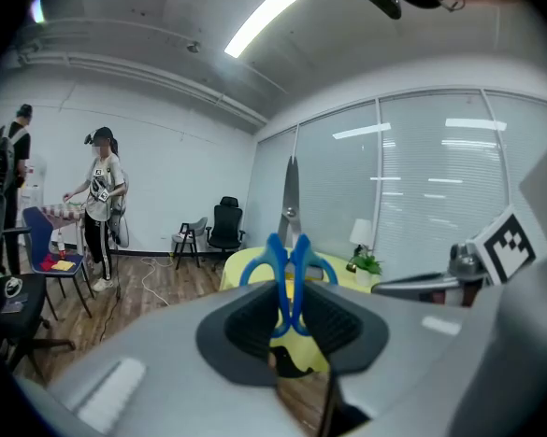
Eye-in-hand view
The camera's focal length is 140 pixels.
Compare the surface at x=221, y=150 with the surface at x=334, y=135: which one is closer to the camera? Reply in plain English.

The surface at x=334, y=135, I think.

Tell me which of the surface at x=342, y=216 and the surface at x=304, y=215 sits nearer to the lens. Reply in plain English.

The surface at x=342, y=216 sits closer.

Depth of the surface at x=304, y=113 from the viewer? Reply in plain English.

Around 1.69 m.

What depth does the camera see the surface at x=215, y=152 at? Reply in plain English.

Close to 2.37 m.

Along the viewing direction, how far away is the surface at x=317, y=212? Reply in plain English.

Roughly 1.45 m.

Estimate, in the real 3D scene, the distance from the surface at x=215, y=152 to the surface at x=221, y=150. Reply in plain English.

Just about 0.12 m.

